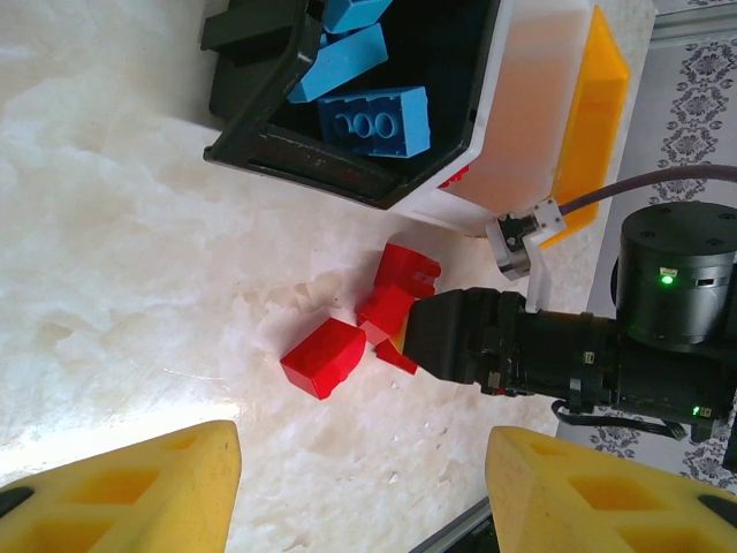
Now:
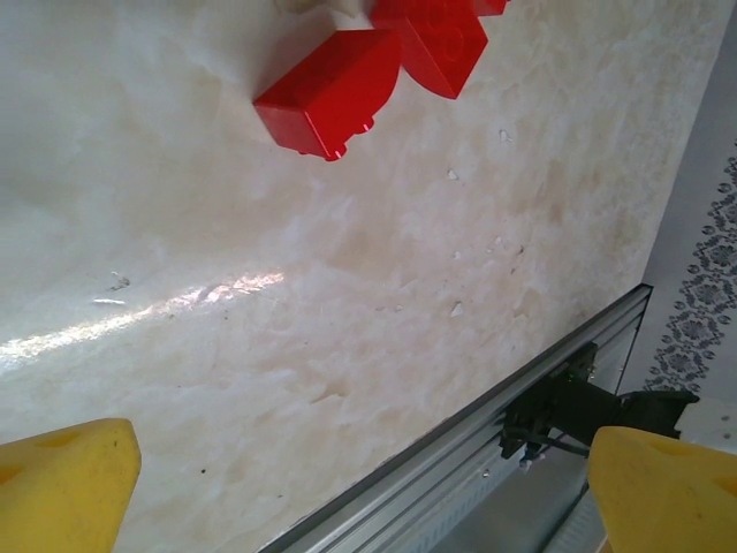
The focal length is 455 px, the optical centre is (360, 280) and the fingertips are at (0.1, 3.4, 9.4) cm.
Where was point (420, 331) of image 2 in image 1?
[366, 495]
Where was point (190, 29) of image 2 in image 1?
[255, 329]
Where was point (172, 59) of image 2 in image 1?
[244, 345]
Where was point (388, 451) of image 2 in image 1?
out of view
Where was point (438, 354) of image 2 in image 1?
[378, 513]
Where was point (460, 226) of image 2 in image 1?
[398, 418]
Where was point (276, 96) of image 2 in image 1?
[294, 360]
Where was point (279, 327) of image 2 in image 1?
[271, 494]
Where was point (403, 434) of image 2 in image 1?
out of view
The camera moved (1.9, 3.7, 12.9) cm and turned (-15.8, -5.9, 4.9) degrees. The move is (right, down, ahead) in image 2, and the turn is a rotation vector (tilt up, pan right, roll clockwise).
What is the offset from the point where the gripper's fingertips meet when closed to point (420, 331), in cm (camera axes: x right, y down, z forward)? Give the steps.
In image 1: (366, 495)
Lens distortion: small, but there's too little parallax to triangulate reliably
Estimated depth ≈ 29.0 cm
Right of the camera = (x - centre x) * depth / focal length = (420 - 360) * 29.0 / 455 = 3.8 cm
Down from the camera = (y - centre y) * depth / focal length = (331 - 280) * 29.0 / 455 = 3.3 cm
From the fingertips = (right, down, depth) - fingertips = (3.8, 3.3, 29.0) - (0.1, 3.4, 9.4) = (3.7, -0.1, 19.6) cm
Is that point where the fingertips would close? no
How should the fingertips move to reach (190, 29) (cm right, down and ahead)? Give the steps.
In image 1: (255, 329)
Lens distortion: small
Corrected for the turn = (255, 329) rotated by (15.8, 5.9, -4.9) degrees = (302, 210)
Disparity in y = 210 - 29 = 181 px
Pixels from centre = 210 - 280 = -70 px
Depth = (focal length * move down - pixels from centre * move ahead) / disparity = (455 * 3.7 - (-70) * 12.9) / 181 = (1683.5 - (-903)) / 181 = 2586.5 / 181 = 14.3 cm
Right of the camera = (x - centre x) * depth / focal length = (190 - 360) * 14.3 / 455 = -5.3 cm
Down from the camera = (y - centre y) * depth / focal length = (29 - 280) * 14.3 / 455 = -7.9 cm
From the fingertips = (right, down, depth) - fingertips = (-5.3, -7.9, 14.3) - (0.1, 3.4, 9.4) = (-5.4, -11.3, 4.9) cm
Is that point where the fingertips would close? no
